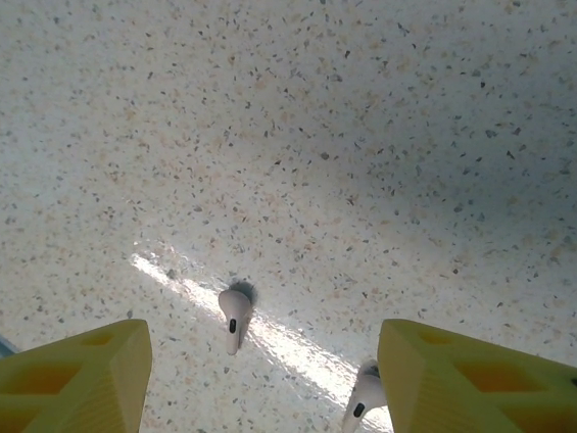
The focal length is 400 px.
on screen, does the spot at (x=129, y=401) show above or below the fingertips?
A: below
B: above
A
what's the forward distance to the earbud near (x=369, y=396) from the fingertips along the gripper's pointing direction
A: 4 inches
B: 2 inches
B
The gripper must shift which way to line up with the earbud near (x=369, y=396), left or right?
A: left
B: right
B
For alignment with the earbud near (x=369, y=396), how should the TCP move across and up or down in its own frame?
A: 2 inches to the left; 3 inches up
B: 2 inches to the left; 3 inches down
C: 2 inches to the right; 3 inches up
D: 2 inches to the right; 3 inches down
D
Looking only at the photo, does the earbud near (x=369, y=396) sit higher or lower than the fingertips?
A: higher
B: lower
B
